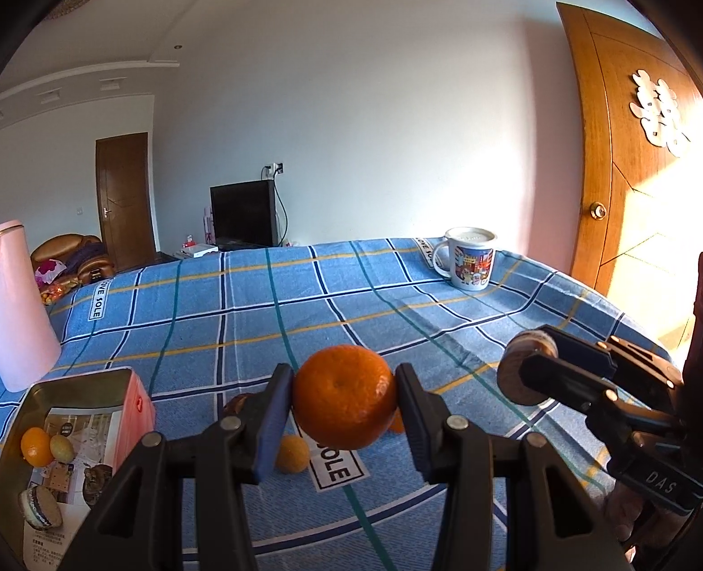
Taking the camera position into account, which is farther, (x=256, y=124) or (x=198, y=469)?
(x=256, y=124)

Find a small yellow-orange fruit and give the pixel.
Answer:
(291, 454)

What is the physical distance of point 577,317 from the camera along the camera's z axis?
1.030 ft

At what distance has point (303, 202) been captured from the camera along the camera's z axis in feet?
5.339

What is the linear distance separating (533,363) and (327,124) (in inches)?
62.84

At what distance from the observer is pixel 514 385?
11.4cm

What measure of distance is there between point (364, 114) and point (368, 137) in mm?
134

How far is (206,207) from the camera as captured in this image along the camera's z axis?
7.046ft

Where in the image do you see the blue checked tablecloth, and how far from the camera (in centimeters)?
[396,473], 15.3 centimeters

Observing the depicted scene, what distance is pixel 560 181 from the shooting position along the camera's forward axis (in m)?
0.802

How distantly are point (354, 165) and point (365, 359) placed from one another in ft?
4.670

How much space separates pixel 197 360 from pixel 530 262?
22.12 inches

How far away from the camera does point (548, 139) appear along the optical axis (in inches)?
31.19

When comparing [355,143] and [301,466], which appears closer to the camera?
[301,466]

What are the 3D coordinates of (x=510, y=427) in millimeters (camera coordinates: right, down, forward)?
(132, 114, 176)

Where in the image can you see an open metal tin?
(82, 384)

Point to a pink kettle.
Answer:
[19,308]

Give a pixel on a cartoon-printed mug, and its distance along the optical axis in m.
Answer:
(471, 263), 0.439 m

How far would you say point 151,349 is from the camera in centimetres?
26.9

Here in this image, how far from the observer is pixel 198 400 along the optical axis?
0.674ft

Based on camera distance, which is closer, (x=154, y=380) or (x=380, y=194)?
(x=154, y=380)

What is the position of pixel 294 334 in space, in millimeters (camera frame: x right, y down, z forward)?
(-68, 58, 320)
